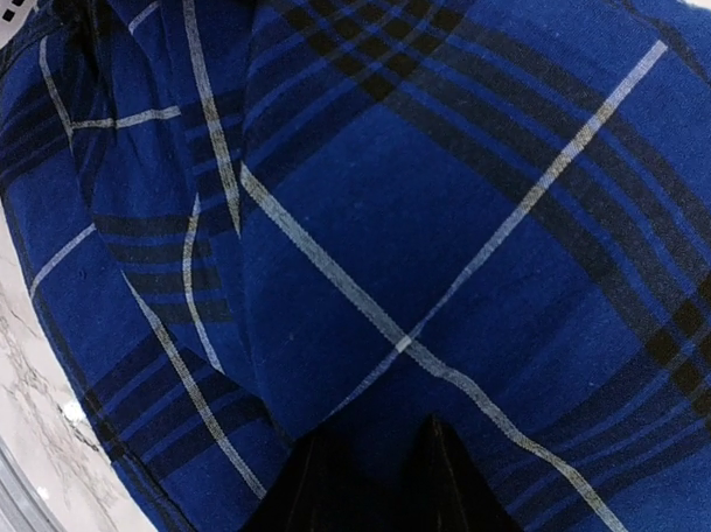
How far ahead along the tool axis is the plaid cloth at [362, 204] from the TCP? Roughly 2.4 centimeters
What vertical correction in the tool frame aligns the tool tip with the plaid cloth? 5.7 centimeters up
